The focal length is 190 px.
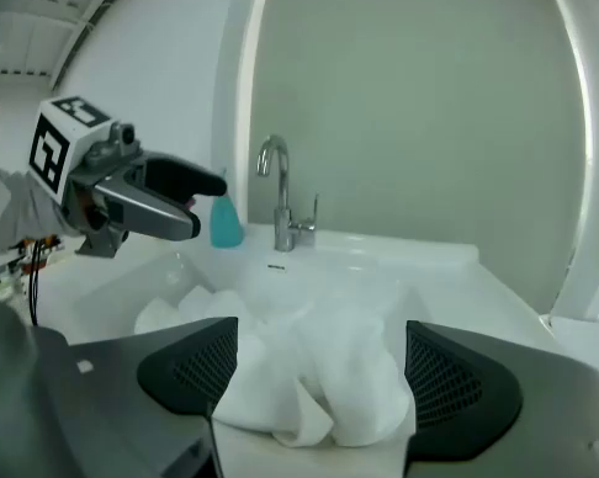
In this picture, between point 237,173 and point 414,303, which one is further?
point 237,173

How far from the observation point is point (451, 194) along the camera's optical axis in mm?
465

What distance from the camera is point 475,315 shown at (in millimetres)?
218

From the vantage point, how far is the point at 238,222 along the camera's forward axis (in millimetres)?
472

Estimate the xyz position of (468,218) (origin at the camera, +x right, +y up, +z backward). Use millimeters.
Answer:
(559, 64, -467)

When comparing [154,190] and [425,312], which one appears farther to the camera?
[425,312]

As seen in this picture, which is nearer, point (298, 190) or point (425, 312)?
point (425, 312)

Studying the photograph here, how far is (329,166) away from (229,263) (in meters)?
0.410

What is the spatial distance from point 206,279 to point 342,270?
0.276 meters

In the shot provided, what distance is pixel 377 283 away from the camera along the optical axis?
0.338 metres

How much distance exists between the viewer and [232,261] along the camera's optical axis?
1.352 ft

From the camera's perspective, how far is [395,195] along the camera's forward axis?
52.6cm

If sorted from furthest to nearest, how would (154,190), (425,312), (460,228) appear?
1. (460,228)
2. (425,312)
3. (154,190)

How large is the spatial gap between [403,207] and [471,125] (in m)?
0.360

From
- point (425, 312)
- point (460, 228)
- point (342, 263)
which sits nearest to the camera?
point (425, 312)

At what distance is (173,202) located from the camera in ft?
0.427

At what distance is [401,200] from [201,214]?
64.8 centimetres

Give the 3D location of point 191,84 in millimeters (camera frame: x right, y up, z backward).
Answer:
(-364, 494, -452)

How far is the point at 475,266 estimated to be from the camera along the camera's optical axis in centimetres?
34.4

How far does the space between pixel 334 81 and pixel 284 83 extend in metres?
0.172

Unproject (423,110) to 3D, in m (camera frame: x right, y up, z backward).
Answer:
(0.368, 0.393, -0.415)

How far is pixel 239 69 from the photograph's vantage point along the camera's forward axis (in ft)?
1.572

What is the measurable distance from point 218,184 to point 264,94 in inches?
21.74
